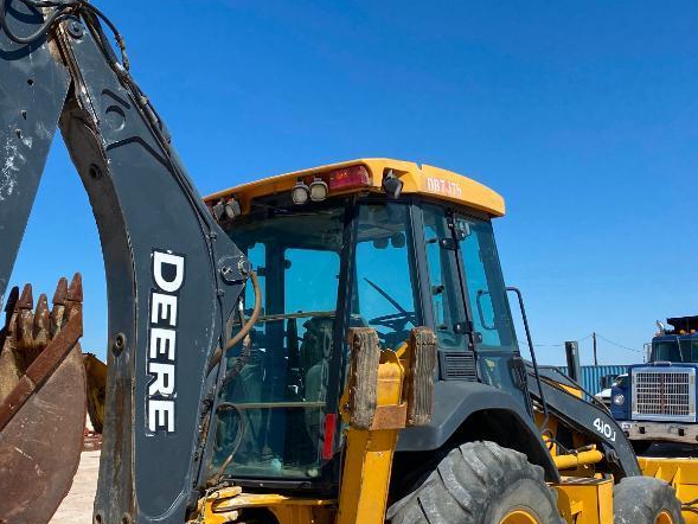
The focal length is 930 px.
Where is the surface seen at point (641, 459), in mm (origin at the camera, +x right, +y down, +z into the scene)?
(2499, 1693, 8020)

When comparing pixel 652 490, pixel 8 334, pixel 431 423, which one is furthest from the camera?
pixel 652 490

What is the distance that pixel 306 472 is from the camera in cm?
470

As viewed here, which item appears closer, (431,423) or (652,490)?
(431,423)

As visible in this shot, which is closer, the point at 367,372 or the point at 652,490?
the point at 367,372

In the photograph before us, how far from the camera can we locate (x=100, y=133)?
13.2 ft

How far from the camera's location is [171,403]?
412 centimetres

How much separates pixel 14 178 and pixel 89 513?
9.78 metres

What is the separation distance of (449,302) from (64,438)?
2.47 meters

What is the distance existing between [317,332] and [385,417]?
2.87 ft

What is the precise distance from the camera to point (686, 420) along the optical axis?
1738 centimetres

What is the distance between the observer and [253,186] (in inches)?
208

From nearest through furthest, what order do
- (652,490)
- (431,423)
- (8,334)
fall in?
1. (8,334)
2. (431,423)
3. (652,490)

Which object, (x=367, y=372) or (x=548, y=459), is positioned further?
(x=548, y=459)

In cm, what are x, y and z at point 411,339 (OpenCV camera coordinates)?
(30, 37, 444)

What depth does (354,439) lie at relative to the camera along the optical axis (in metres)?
4.34

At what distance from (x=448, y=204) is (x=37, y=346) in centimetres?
265

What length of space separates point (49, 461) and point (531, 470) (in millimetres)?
2633

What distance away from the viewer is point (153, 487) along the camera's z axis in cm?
399

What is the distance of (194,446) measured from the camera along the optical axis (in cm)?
421

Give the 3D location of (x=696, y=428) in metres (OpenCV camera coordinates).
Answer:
(6.25, 3.02, 17.00)

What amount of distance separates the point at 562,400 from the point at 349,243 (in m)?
2.36

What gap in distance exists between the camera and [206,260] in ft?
14.4
